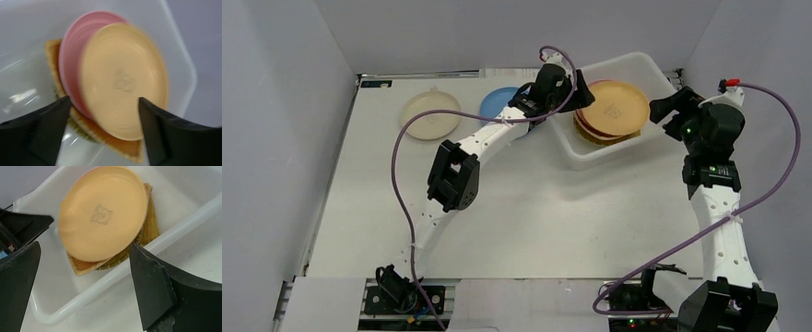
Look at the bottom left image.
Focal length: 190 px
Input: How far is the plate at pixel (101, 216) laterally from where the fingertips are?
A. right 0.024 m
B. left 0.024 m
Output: A. right 0.024 m
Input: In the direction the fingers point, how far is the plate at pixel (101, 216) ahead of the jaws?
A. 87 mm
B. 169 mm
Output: B. 169 mm
